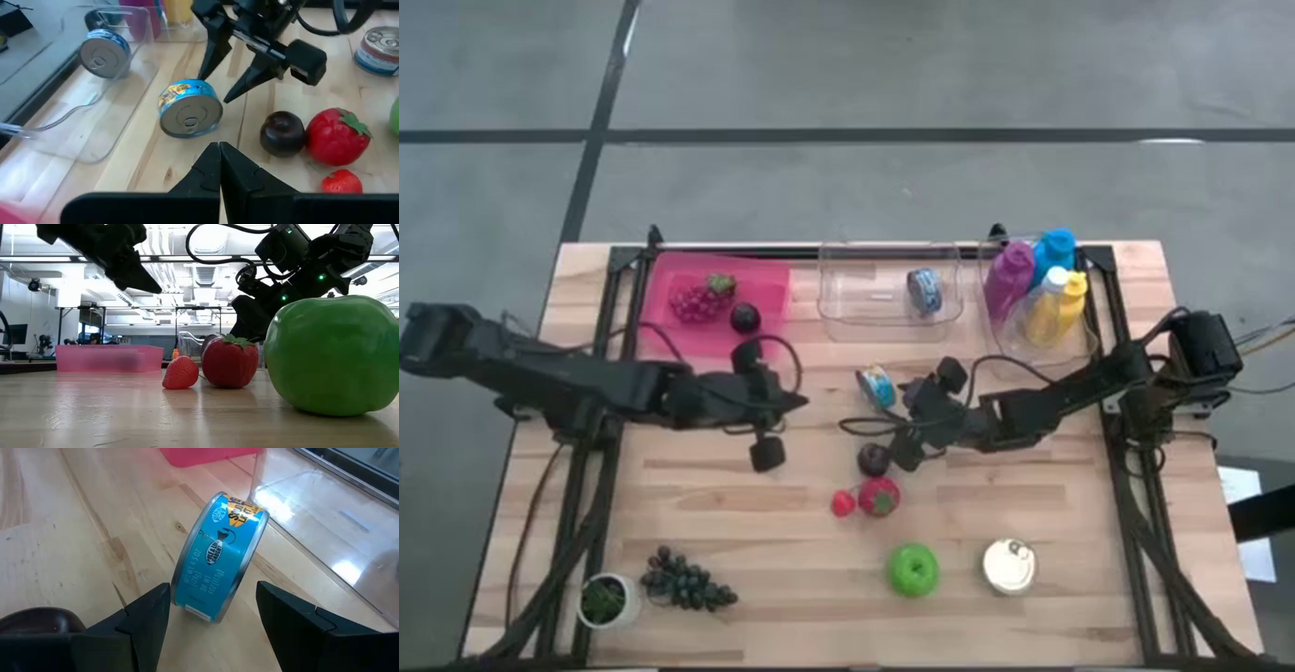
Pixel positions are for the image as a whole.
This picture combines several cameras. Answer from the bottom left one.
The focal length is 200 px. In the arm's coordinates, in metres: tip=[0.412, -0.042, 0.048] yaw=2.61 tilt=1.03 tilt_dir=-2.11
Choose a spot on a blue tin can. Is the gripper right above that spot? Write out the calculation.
Blue tin can: pixel (217, 569)
Going straight down, the gripper lands at: (218, 592)
Gap right in the image: about -0.001 m
Gap up in the image: about 0.005 m
Image right, in the arm's axes = (cos(yaw), sin(yaw)) = (cos(2.61), sin(2.61)) = (-0.862, 0.507)
Image up, in the arm's axes = (-sin(yaw), cos(yaw)) = (-0.507, -0.862)
Move = gap right * image right + gap up * image up = -0.001 * (-0.862, 0.507) + 0.005 * (-0.507, -0.862) = (-0.002, -0.005) m
New position = tip + move = (0.412, -0.042) + (-0.002, -0.005) = (0.410, -0.047) m
Distance to move = sqrt((-0.002)^2 + (-0.005)^2) = 0.005 m
Lined up (within 0.02 m)? 0.005 < 0.02, so yes
